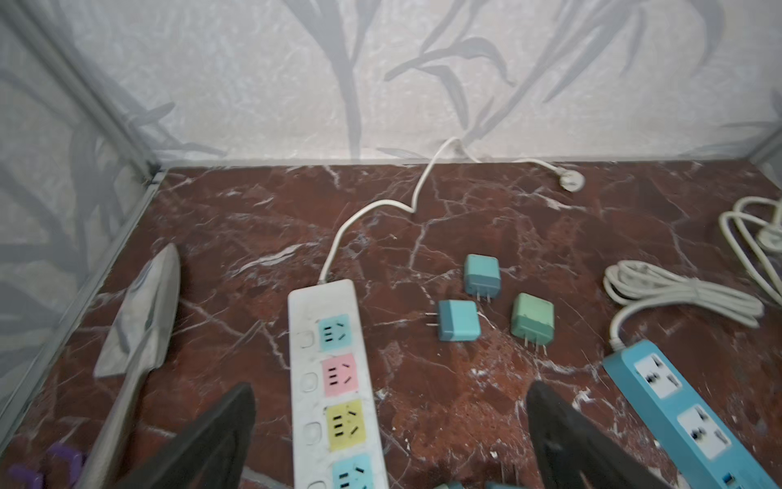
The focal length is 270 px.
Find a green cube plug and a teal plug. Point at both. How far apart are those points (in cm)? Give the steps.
Green cube plug: pixel (533, 311), depth ≈ 33.0 cm
Teal plug: pixel (482, 267), depth ≈ 36.4 cm
Difference across the image ≈ 6.9 cm
Depth difference = 36.4 - 33.0 = 3.4 cm
Distance = sqrt(difference across the image^2 + depth difference^2) = sqrt(6.9^2 + 3.4^2) = 7.7 cm
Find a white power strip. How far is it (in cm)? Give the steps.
Pixel: (338, 445)
Edges: (291, 387), (370, 384)
Span in the image = sqrt((370 - 291)^2 + (387 - 384)^2) = 79 px
True span ≈ 8.0 cm
Depth = focal length * true span / span in the image = 270 * 8.0 / 79 = 27.3 cm
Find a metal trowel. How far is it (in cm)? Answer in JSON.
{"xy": [139, 335], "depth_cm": 31.8}
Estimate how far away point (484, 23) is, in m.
0.389
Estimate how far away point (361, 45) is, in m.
0.403
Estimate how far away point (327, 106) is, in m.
0.470
